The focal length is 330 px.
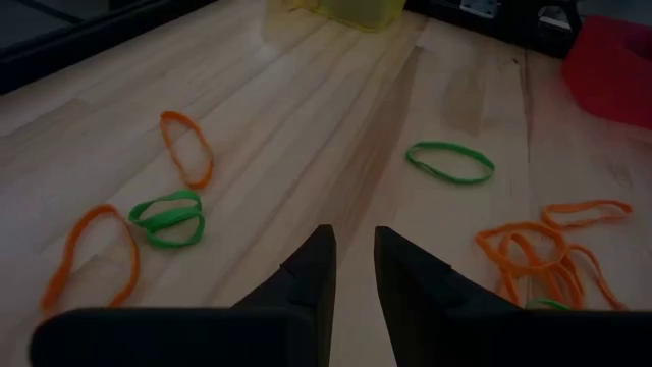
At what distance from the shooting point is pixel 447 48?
42.2cm

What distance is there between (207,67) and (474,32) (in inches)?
15.14

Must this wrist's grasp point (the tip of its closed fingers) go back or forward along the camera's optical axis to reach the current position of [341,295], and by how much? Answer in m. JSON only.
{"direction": "forward", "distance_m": 0.069}

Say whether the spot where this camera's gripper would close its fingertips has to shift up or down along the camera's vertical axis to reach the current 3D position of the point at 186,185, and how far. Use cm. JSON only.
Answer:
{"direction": "up", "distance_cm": 2.0}

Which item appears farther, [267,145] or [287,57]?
[287,57]

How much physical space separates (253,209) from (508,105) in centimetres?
29.4

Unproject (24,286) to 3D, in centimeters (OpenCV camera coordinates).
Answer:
(-14.4, 4.8, 15.5)

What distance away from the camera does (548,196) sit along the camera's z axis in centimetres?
26.0

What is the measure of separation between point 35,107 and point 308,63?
0.747 feet

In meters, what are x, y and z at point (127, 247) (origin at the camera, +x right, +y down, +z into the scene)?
(-0.108, 0.033, 0.177)

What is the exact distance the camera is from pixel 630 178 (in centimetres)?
29.3

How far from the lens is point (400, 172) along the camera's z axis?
25.1 centimetres

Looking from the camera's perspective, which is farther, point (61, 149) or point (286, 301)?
point (61, 149)

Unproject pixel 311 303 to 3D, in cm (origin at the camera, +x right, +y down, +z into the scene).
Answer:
(-0.3, 2.1, 6.0)

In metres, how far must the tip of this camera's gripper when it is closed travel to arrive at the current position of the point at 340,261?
0.09

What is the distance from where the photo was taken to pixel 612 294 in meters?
0.20

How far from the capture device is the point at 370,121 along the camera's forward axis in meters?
0.29

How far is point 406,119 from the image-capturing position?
30.0 cm

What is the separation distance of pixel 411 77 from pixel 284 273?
1.074 feet

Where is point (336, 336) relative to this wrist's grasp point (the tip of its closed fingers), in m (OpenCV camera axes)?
(-0.006, 0.055, 0.054)

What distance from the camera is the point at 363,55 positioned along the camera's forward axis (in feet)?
1.21

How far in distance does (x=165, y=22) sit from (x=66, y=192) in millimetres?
237

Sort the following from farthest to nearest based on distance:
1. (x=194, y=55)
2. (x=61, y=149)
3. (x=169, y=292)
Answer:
(x=194, y=55) → (x=61, y=149) → (x=169, y=292)

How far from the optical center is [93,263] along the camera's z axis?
168mm

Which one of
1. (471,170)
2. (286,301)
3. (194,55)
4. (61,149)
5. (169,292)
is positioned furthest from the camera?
(194,55)

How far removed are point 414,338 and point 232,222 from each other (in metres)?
0.15

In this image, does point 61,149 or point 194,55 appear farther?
point 194,55
